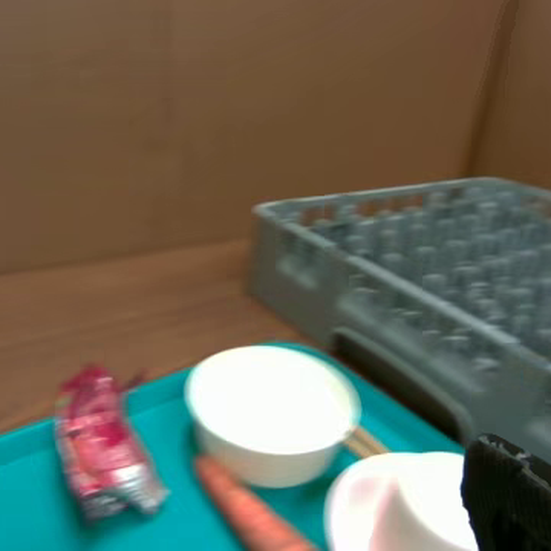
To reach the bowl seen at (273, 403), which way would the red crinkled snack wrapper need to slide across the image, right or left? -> Right
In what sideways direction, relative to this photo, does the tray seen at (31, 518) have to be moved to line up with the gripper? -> Right
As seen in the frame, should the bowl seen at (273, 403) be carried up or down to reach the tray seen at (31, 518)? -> Down
